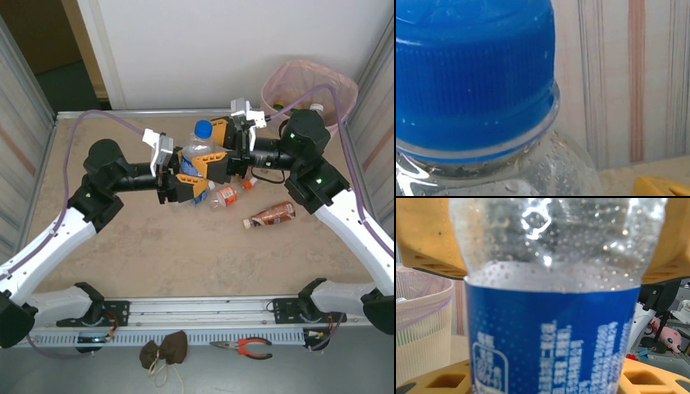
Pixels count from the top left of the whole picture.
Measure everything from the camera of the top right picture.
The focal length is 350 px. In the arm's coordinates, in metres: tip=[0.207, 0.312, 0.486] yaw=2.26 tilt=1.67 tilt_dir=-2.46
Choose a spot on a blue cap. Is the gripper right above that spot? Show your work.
Blue cap: pixel (459, 67)
Going straight down, the gripper lands at: (499, 192)
Gap right in the picture ≈ -0.002 m
Gap up in the picture ≈ -0.017 m (as if seen from straight overhead; perspective puts the point's pixel above the landing spot)
Picture right, in the arm's axes = (cos(yaw), sin(yaw)) = (cos(2.26), sin(2.26)) = (-0.636, 0.772)
Picture up, in the arm's axes = (-sin(yaw), cos(yaw)) = (-0.772, -0.636)
Move = gap right × picture right + gap up × picture up = -0.002 × (-0.636, 0.772) + (-0.017) × (-0.772, -0.636) = (0.014, 0.009) m
Target = tip + move = (0.207, 0.312) + (0.014, 0.009) = (0.221, 0.321) m
Length of the move = √(0.014² + 0.009²) = 0.017 m
Lined up (within 0.02 m)? 0.017 < 0.02, so yes
